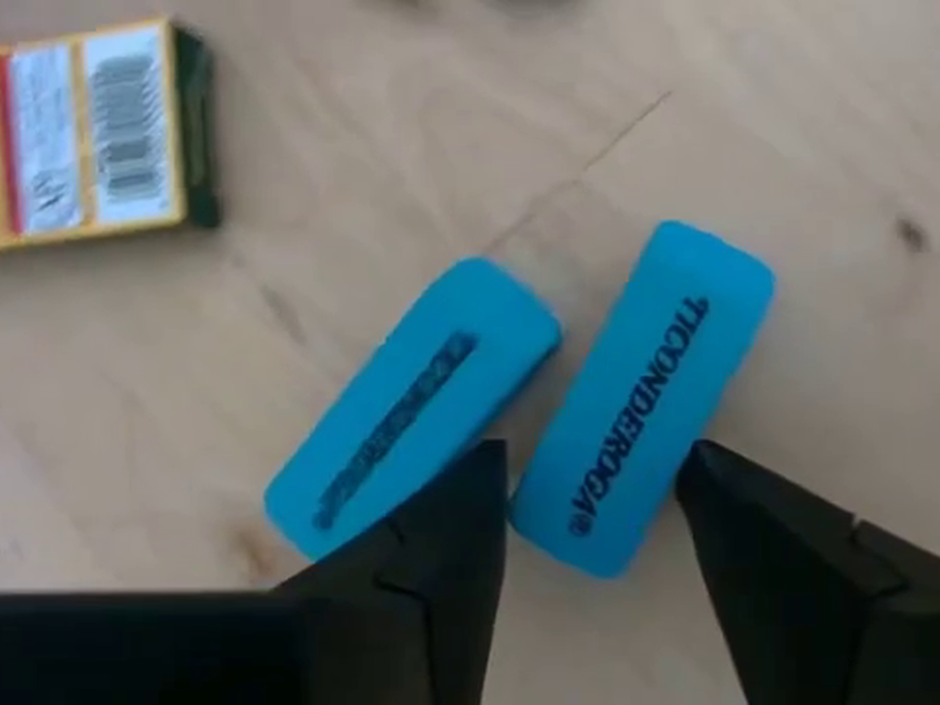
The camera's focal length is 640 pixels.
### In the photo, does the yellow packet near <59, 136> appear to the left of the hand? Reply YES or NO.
YES

